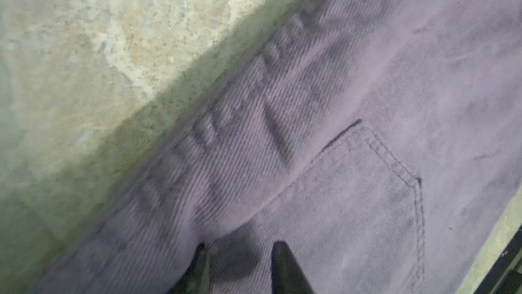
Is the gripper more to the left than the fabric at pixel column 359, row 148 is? yep
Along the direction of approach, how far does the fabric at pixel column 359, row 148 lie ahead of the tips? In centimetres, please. Approximately 3.1 cm.
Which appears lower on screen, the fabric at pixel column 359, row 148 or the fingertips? The fingertips.
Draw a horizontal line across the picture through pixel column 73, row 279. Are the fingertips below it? Nope.
